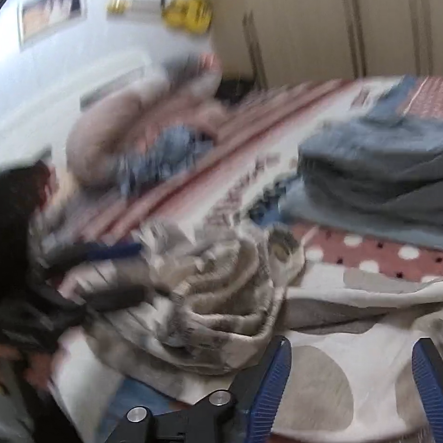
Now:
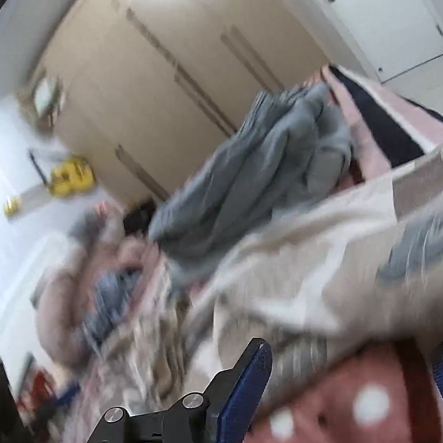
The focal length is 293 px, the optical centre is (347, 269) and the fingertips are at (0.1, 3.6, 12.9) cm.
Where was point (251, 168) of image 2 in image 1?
out of view
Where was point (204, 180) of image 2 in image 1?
[427, 152]
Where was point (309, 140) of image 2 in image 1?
out of view
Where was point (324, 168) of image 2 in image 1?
out of view
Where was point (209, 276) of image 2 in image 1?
[345, 234]
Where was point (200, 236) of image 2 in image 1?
[371, 194]
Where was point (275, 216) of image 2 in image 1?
out of view
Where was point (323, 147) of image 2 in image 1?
out of view
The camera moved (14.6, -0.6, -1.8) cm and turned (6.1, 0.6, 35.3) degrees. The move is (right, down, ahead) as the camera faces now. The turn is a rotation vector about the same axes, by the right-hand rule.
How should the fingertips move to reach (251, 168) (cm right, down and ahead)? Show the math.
Same point in image 1: out of view, so can't triangulate
Depth by eye ~ 25.4 cm
Right of the camera ~ -9.1 cm
Down from the camera ~ -9.6 cm
Offset = (right, down, depth) - fingertips = (-9.1, -9.6, 25.4) - (0.1, 3.6, 12.9) = (-9.2, -13.2, 12.5) cm
Is that point where the fingertips would close? no
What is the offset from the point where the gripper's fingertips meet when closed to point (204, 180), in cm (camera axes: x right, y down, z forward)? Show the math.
Same point in image 1: (427, 152)
Lens distortion: too large to triangulate
Depth by eye ~ 25.7 cm
Right of the camera ~ -14.2 cm
Down from the camera ~ -8.9 cm
Offset = (right, down, depth) - fingertips = (-14.2, -8.9, 25.7) - (0.1, 3.6, 12.9) = (-14.3, -12.5, 12.8) cm
Is that point where the fingertips would close? no
